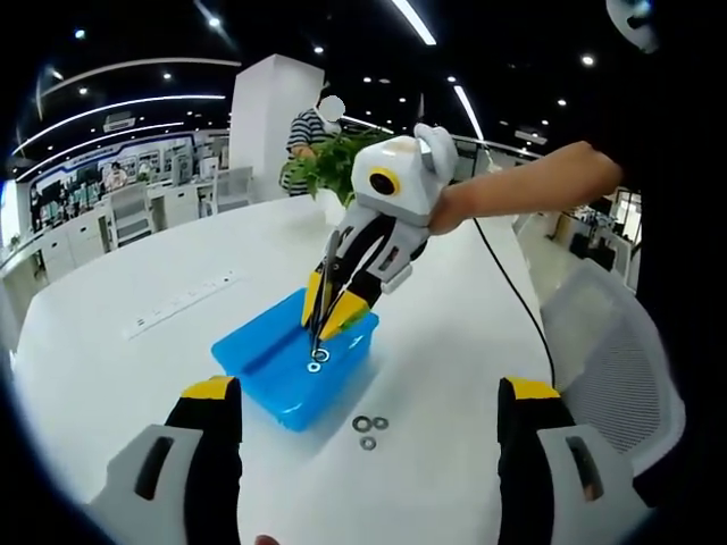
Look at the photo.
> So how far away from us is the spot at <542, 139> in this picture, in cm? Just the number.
367.4
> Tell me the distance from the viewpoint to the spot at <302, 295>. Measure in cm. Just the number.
32.7
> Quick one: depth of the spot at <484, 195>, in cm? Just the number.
23.9
